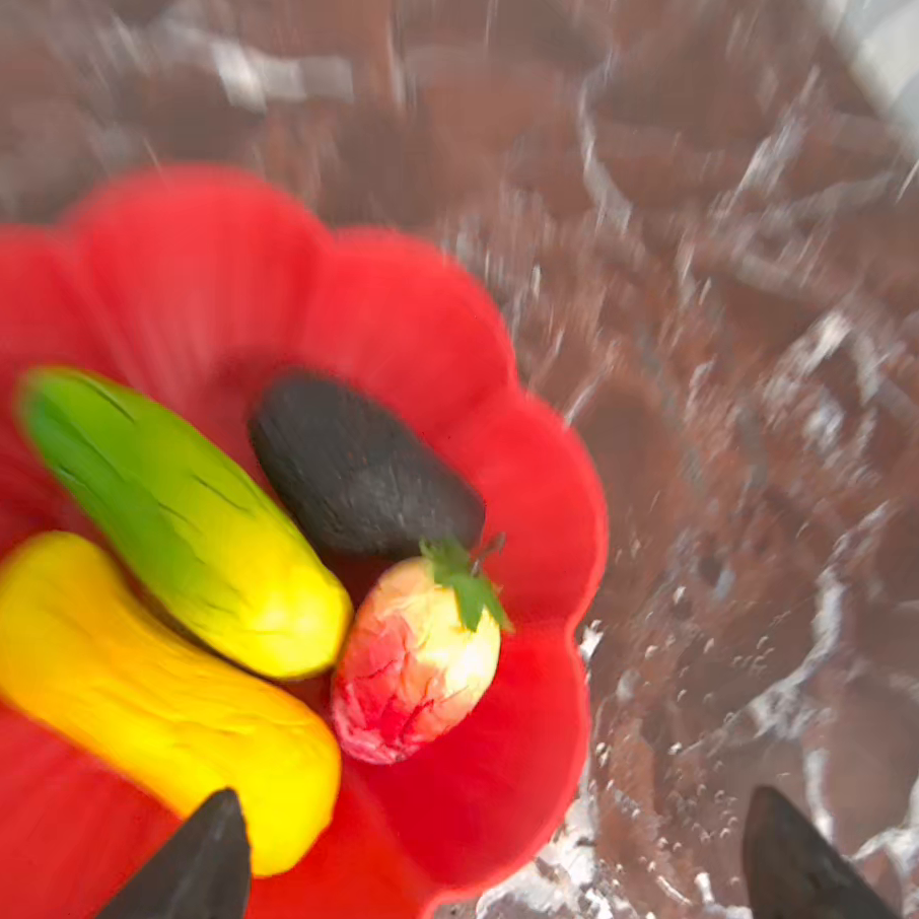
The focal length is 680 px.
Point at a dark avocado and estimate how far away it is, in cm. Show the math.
Position in the image: (367, 490)
Endpoints: (264, 394), (419, 543)
Size in the image = √((419 - 264)² + (543 - 394)²) = 215 px
True size ≈ 7.3 cm
Depth = focal length × true size / size in the image = 680 × 7.3 / 215 = 23.1 cm
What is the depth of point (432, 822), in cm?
22.1
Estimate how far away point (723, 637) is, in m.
0.317
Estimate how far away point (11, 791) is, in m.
0.201
